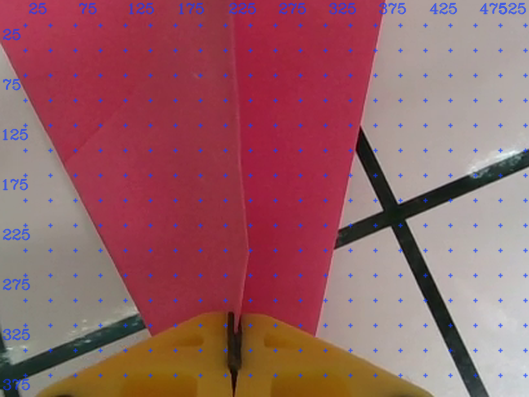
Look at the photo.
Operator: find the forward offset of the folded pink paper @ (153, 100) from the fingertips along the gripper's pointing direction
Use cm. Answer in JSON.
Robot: {"value_cm": 5.4}
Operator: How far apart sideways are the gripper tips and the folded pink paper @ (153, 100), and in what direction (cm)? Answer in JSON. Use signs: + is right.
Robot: {"right_cm": -2.1}
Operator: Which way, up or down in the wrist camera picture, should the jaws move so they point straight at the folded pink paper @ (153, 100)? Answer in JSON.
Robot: {"value": "up"}
